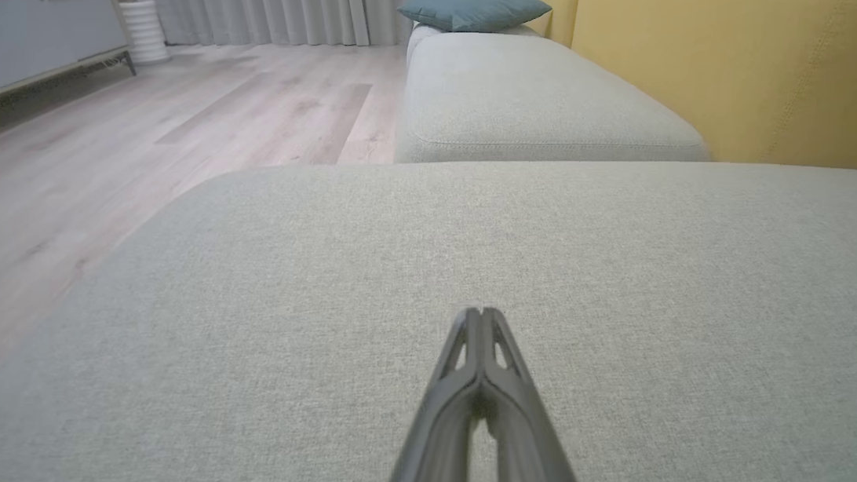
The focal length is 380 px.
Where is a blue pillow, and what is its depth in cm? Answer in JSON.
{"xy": [459, 9], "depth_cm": 143.5}
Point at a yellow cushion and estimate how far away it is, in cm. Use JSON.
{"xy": [804, 74], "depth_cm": 54.9}
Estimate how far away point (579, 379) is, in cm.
21.4
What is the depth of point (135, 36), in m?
2.293
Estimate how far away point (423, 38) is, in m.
1.501
